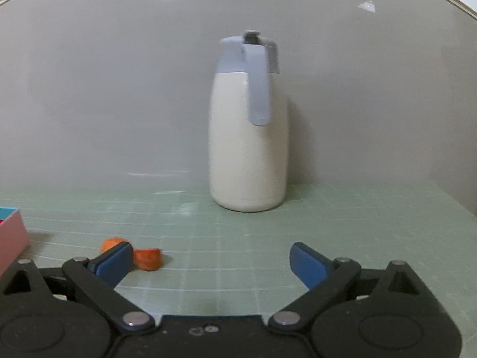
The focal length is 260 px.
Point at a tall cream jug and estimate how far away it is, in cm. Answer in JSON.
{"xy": [248, 144], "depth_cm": 34.9}
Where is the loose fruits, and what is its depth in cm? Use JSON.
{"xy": [148, 258], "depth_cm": 26.1}
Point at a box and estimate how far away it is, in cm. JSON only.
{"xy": [3, 243], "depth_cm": 23.8}
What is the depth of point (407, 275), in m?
0.07
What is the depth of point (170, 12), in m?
0.41
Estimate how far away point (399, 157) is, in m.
0.47
